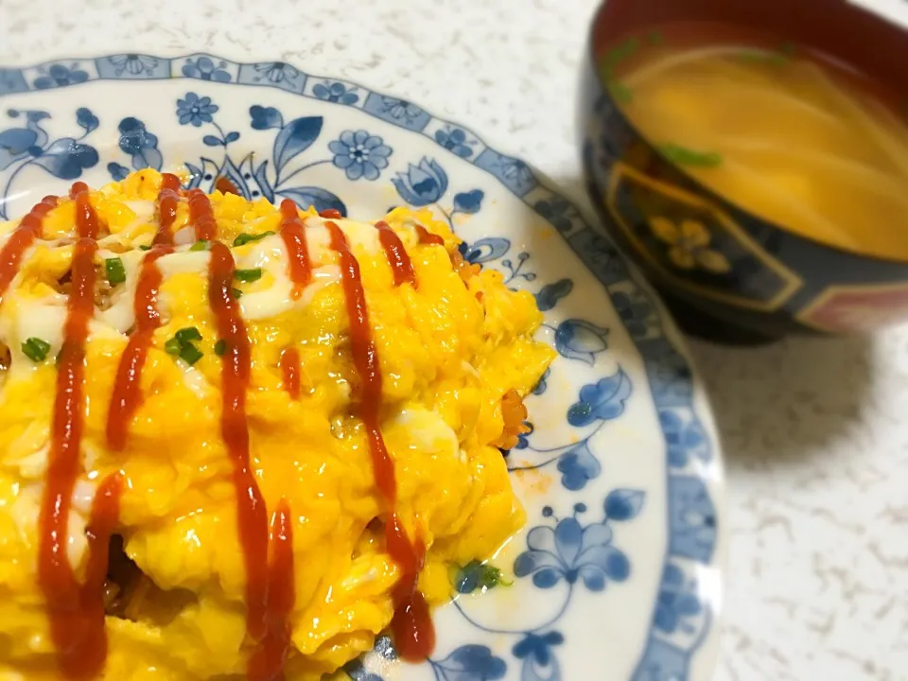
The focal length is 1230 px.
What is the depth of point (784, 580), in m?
0.29
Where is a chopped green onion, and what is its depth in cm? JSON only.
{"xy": [689, 156], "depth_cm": 29.6}
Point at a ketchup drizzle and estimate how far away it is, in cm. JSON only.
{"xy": [382, 463], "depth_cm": 26.8}
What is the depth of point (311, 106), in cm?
34.7
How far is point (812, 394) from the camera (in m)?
0.32
